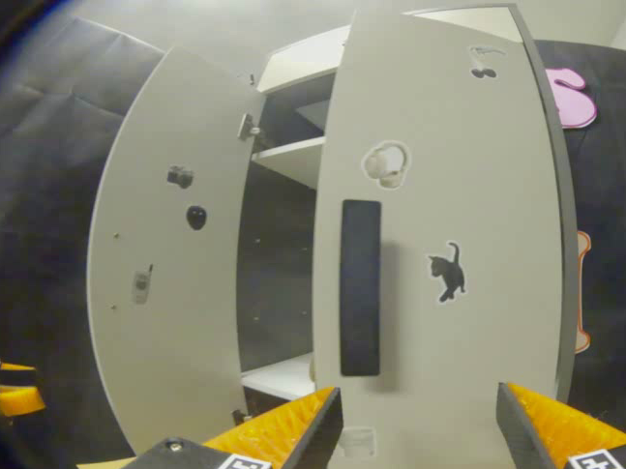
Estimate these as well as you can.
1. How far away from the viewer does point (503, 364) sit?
The depth is 0.227 metres.
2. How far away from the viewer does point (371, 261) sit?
The depth is 0.241 metres.
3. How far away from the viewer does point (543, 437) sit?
The depth is 0.062 metres.
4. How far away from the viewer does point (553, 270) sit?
The depth is 0.237 metres.
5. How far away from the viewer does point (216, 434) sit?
The depth is 0.405 metres.
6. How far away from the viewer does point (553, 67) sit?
The depth is 0.540 metres.
